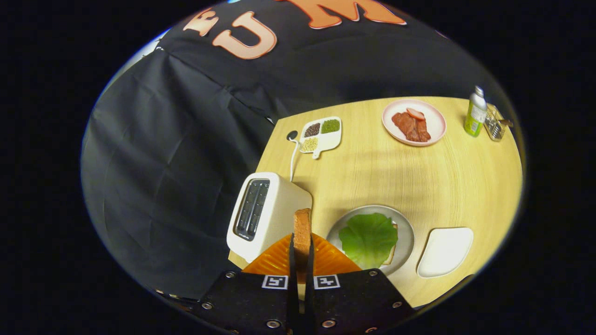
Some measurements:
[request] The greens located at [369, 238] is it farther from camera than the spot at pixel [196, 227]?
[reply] no
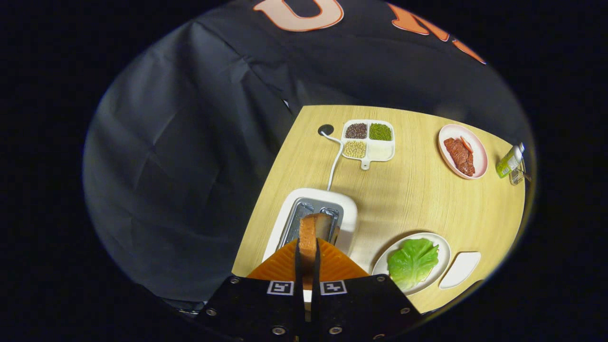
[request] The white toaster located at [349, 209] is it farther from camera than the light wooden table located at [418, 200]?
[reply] no
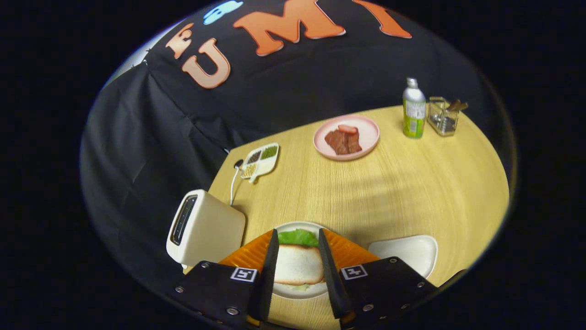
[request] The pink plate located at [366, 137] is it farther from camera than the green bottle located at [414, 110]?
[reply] yes
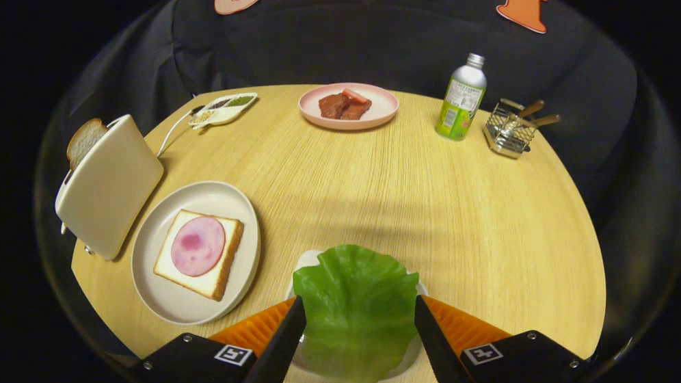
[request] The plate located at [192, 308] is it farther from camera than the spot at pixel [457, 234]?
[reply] no
